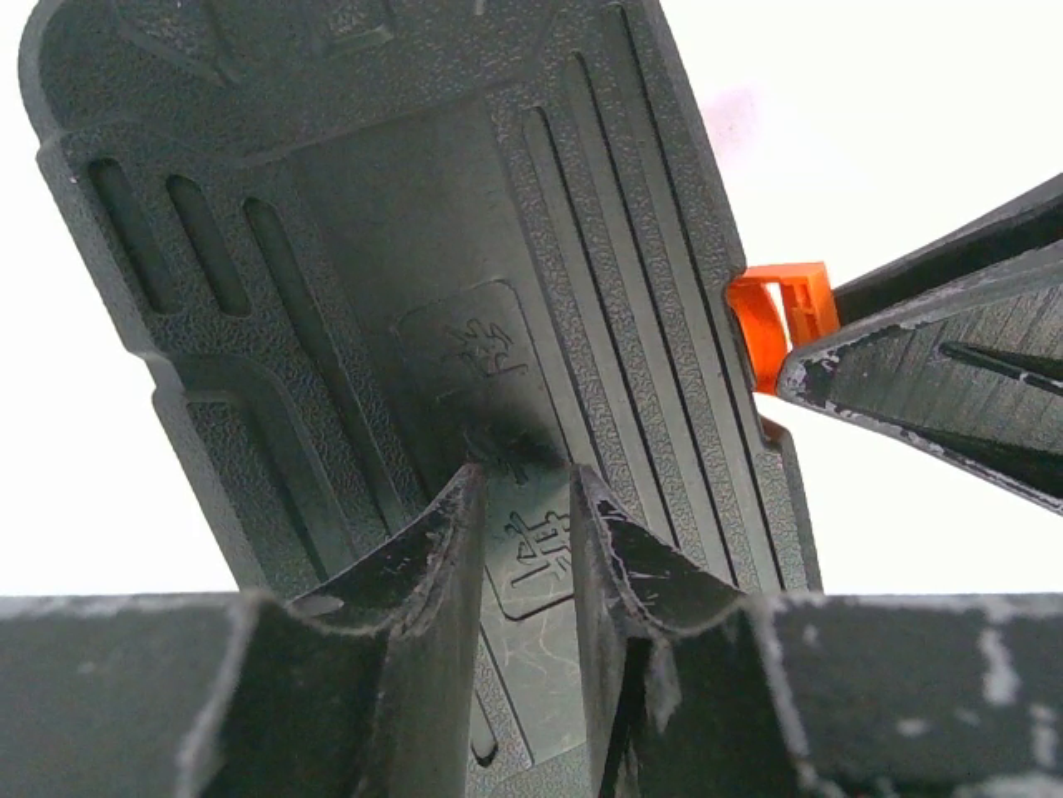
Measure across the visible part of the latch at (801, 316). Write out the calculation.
Real size ~ 2.3 cm
Edge pixels: (742, 336), (835, 306)
Size in the image = sqrt((835 - 742)**2 + (336 - 306)**2) = 98 px
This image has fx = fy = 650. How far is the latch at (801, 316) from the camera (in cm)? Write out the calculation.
Distance = focal length * real size / size in the image = 650 * 2.3 / 98 = 15.3 cm
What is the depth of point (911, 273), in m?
0.147
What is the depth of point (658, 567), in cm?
8.7
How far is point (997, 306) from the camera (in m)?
0.120
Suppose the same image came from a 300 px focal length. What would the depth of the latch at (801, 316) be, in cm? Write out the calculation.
Distance = focal length * real size / size in the image = 300 * 2.3 / 98 = 7.0 cm
